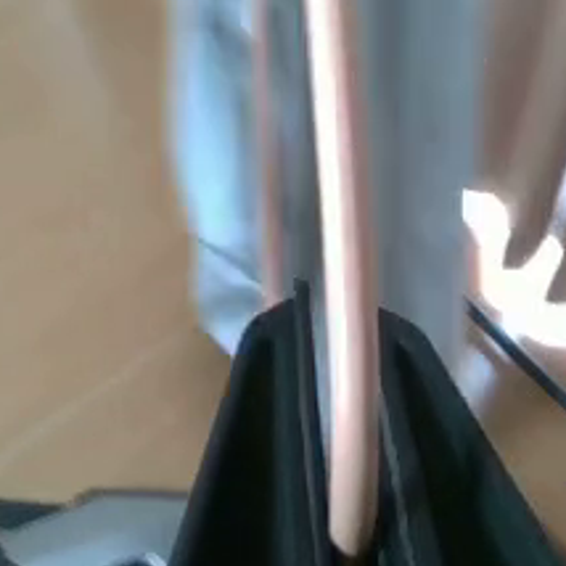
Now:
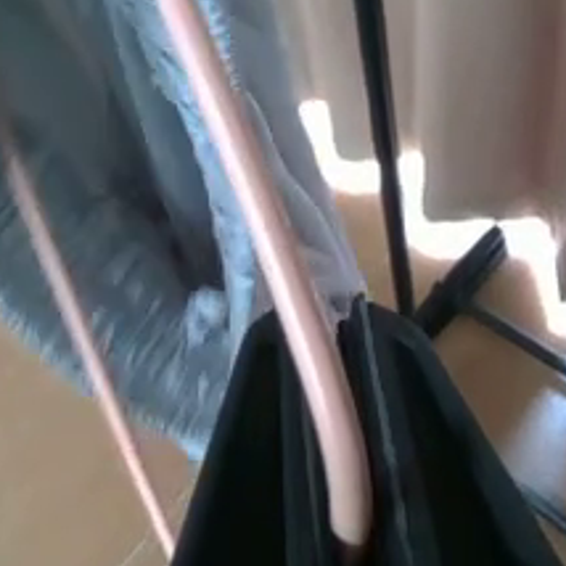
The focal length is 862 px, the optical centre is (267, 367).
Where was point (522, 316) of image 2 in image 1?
[462, 275]
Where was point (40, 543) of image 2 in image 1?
out of view
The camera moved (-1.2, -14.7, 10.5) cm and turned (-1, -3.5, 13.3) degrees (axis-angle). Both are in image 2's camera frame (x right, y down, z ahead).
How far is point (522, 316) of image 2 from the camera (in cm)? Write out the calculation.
In image 1: (462, 275)
Lens distortion: small
With the camera's turn undone = (462, 275) rotated by (1, 3.5, -13.3) degrees = (489, 209)
Parallax in y = 209 - 316 = -107 px
Pixels from centre = 209 - 367 = -158 px
Depth = (focal length · move down - pixels from centre · move ahead) / parallax = (862 · (-14.7) - (-158) · 10.5) / (-107) = (-12671.4 - (-1659)) / (-107) = -11012.4 / (-107) = 102.9 cm
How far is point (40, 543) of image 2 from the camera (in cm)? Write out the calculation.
In image 1: out of view, so can't triangulate
Depth by eye ≈ 112.7 cm
